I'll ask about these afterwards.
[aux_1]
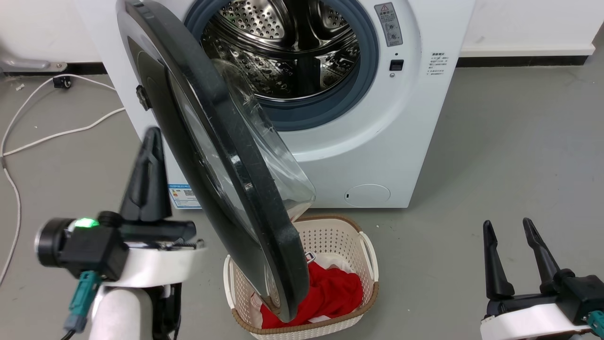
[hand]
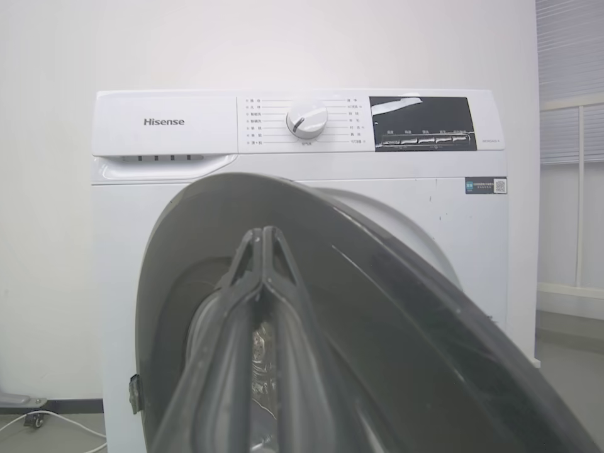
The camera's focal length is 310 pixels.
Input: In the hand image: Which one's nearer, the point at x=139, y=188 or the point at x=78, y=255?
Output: The point at x=139, y=188 is closer.
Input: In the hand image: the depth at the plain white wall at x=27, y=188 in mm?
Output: Depth: 865 mm.
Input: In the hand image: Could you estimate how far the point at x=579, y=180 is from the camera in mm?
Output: The camera is 1593 mm from the point at x=579, y=180.
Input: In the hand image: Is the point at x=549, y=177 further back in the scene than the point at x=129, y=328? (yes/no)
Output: Yes.
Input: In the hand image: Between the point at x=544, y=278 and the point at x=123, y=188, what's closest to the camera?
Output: The point at x=123, y=188 is closer to the camera.
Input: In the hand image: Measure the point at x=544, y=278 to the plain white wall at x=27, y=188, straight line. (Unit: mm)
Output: 2251 mm
